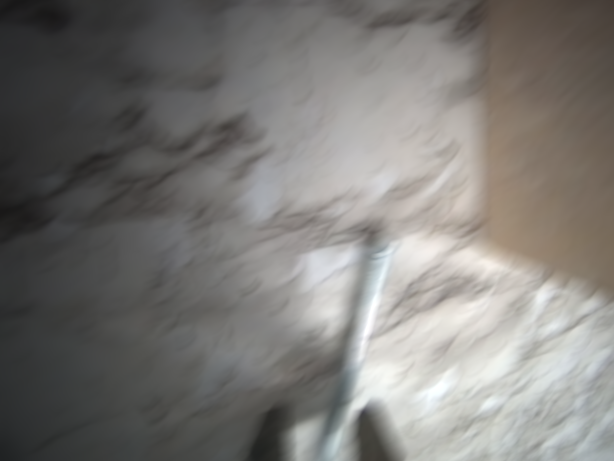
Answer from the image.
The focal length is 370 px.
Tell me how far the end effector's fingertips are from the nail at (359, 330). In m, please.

0.025 m.

